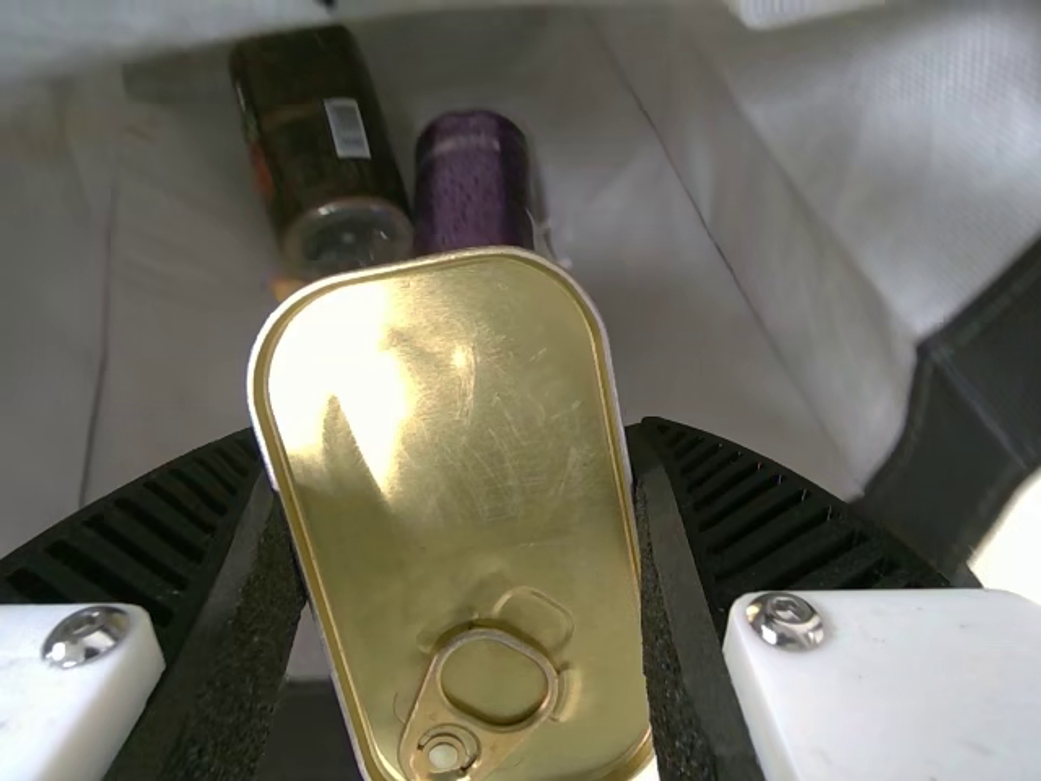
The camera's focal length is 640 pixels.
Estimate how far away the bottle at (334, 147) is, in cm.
28.8
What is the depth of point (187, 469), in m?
0.10
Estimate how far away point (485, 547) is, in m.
0.10
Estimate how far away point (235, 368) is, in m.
0.29
